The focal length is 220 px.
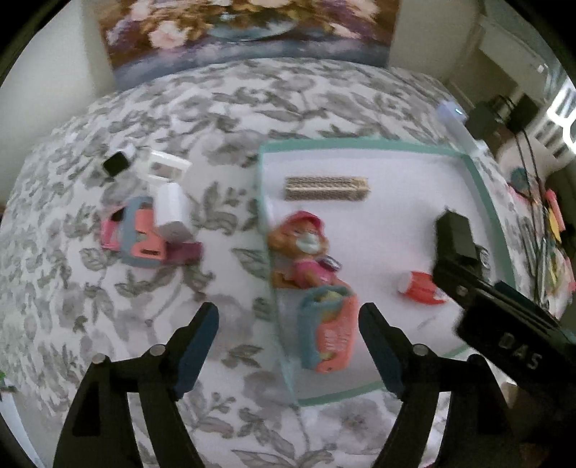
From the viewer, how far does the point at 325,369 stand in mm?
145

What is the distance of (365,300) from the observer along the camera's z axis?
183 millimetres

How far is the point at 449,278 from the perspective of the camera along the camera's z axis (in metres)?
0.099

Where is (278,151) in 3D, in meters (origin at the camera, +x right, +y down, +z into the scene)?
(-0.009, -0.096, 0.207)

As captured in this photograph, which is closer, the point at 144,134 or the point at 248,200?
the point at 248,200

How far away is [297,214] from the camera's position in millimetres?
168

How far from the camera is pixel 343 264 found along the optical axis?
7.57 inches

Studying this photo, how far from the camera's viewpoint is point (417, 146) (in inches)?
8.42

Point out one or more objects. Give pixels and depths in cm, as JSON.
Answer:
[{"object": "white charger", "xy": [172, 212], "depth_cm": 16.3}, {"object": "white clip", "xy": [163, 167], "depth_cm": 18.4}, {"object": "red bottle", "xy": [421, 290], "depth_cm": 16.6}, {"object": "small black cube", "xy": [116, 164], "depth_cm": 20.9}]

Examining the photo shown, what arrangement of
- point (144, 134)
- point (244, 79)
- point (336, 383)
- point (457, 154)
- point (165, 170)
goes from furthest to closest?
point (244, 79) > point (144, 134) > point (457, 154) > point (165, 170) > point (336, 383)

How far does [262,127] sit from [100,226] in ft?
0.781

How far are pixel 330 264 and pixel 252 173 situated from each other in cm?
12.7

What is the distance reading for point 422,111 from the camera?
27.7cm

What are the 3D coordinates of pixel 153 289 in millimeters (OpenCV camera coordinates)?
(-128, 40, 182)

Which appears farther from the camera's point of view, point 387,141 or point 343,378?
point 387,141

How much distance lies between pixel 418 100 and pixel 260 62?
30.2cm

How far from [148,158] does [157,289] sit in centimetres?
12.4

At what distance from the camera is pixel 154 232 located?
0.170 m
